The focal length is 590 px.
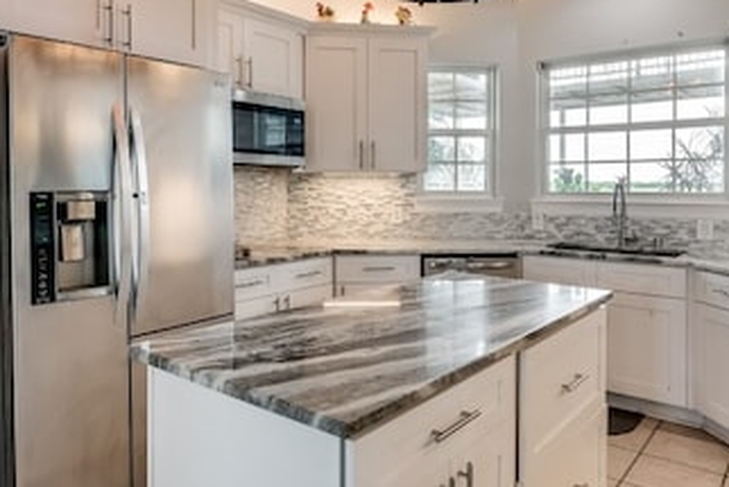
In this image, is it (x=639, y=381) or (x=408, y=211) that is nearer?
(x=639, y=381)

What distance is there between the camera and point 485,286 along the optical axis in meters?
2.36

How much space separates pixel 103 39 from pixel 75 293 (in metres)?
1.08

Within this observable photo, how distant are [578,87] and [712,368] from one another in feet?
6.54

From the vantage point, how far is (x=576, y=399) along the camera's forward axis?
2.06m

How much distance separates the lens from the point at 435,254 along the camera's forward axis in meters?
3.72

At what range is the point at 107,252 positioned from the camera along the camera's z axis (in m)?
2.22

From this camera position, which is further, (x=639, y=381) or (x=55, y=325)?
(x=639, y=381)

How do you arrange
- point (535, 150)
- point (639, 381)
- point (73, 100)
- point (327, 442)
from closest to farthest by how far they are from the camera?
1. point (327, 442)
2. point (73, 100)
3. point (639, 381)
4. point (535, 150)

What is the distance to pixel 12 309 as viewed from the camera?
1991mm

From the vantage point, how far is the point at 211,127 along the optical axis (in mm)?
2553

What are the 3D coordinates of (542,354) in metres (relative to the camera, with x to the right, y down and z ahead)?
(0.51, 0.31, 1.80)

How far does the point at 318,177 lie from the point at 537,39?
6.15 feet

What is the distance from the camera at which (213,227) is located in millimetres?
2610

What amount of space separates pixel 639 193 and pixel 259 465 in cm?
347

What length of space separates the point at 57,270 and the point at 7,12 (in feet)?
3.26

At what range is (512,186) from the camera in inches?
170

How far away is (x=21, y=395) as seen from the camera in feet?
6.69

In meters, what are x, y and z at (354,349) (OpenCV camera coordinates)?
(-0.03, 0.26, 1.53)

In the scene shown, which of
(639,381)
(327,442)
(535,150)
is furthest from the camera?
(535,150)

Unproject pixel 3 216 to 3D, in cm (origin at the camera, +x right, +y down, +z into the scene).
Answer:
(-122, -10, 196)

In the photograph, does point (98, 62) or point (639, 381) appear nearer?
point (98, 62)

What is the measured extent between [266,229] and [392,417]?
312 cm
